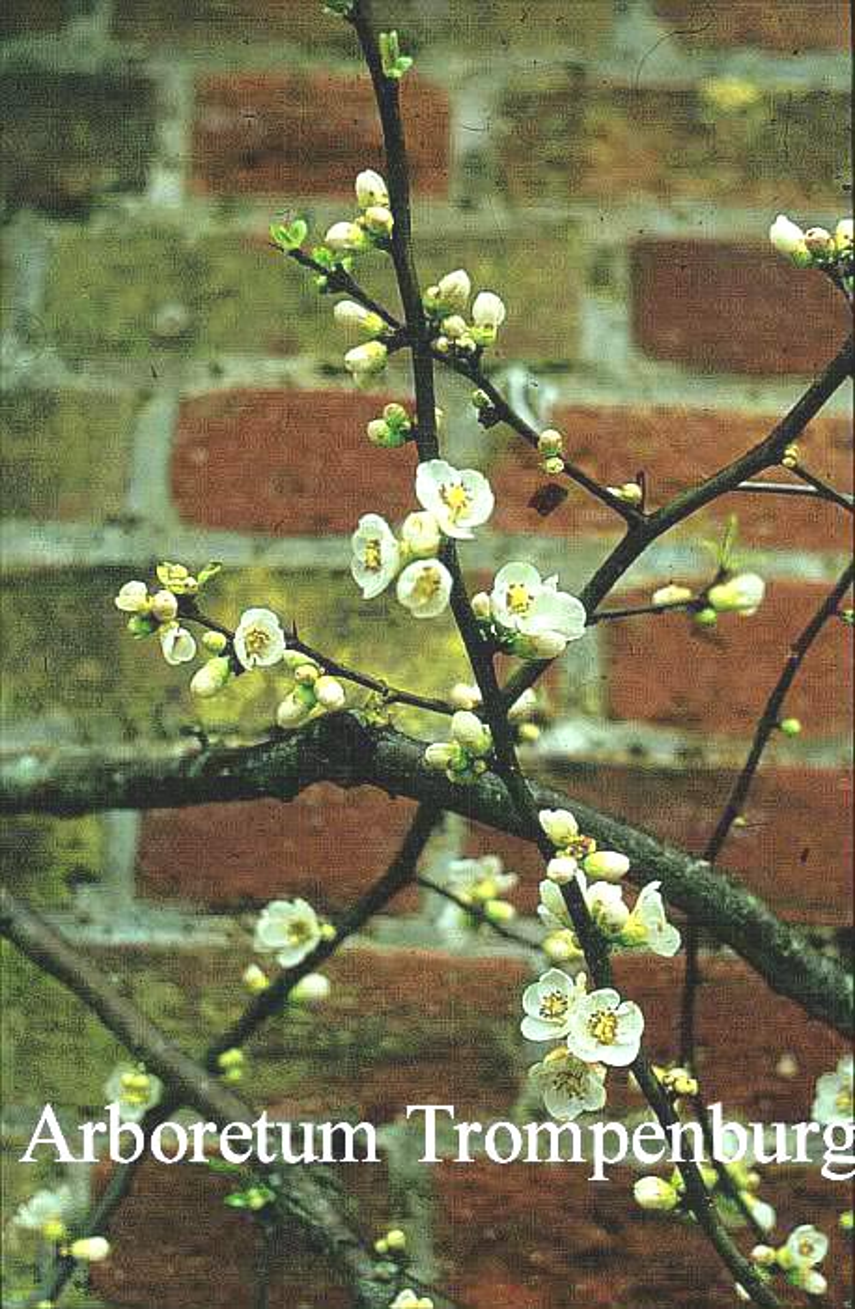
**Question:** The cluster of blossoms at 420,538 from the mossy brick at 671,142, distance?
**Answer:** The vector from the cluster of blossoms at 420,538 to the mossy brick at 671,142 has a length of 43.1 centimeters.

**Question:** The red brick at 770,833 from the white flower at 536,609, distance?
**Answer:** The vector from the red brick at 770,833 to the white flower at 536,609 has a length of 29.2 centimeters.

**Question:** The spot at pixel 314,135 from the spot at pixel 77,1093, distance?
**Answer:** The vector from the spot at pixel 314,135 to the spot at pixel 77,1093 has a length of 44.7 centimeters.

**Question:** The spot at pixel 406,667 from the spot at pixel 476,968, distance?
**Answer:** The vector from the spot at pixel 406,667 to the spot at pixel 476,968 has a length of 13.6 centimeters.

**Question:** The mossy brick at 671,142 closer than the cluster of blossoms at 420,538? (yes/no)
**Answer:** No.

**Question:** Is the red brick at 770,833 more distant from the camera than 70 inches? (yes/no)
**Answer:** No.

